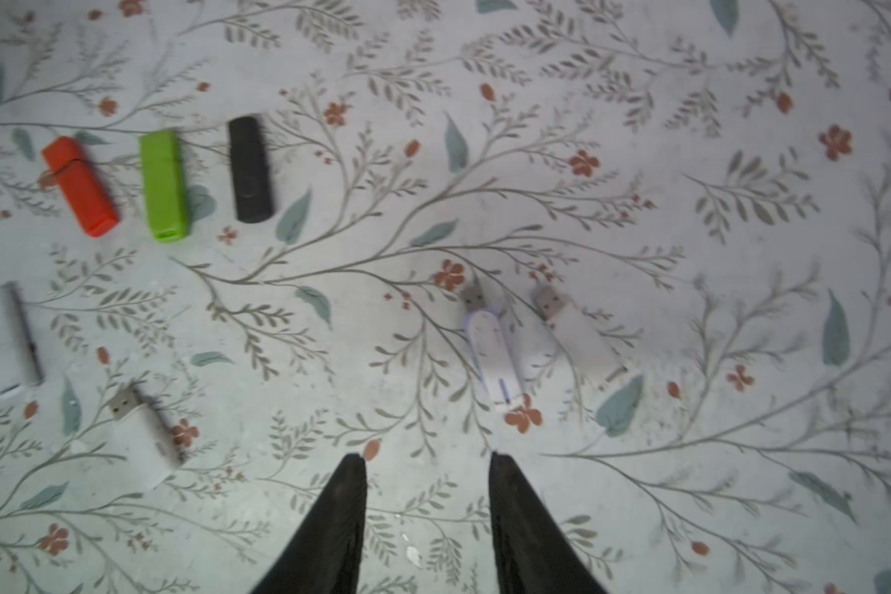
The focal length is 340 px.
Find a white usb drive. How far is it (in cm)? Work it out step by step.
Pixel: (140, 431)
Opposite edges: (118, 391), (166, 477)
Span in the image = sqrt((166 - 118)^2 + (477 - 391)^2) = 98 px
True span: about 5.2 cm
Depth = focal length * true span / span in the image = 340 * 5.2 / 98 = 18.0 cm
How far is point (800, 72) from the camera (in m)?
0.184
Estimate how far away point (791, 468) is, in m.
0.171
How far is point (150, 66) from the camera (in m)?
0.205
